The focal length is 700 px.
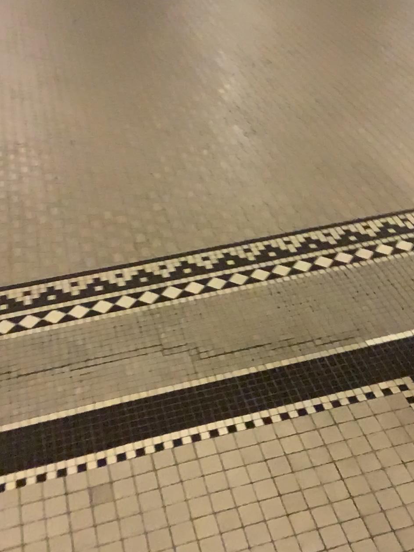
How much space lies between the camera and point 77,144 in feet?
8.56

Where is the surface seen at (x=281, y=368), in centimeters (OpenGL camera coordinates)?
(17, -22, -163)

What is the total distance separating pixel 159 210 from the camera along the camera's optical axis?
220cm

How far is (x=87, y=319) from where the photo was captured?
5.90 feet

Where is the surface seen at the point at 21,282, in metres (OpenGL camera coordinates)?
(-0.51, -0.02, -1.94)

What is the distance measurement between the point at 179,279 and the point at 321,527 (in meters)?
0.82

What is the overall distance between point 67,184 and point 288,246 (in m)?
0.83

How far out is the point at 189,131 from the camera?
2.63 meters

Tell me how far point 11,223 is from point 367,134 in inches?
51.0

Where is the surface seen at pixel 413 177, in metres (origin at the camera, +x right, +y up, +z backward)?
(0.69, 0.33, -2.31)

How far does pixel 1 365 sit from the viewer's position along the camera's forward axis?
170cm

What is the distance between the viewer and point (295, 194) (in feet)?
7.33

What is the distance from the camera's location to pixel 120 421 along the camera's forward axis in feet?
5.00

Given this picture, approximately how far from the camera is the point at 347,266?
192cm

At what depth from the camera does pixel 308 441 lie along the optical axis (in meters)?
1.45

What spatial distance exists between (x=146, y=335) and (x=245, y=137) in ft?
3.54

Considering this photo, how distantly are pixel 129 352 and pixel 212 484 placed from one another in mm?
446
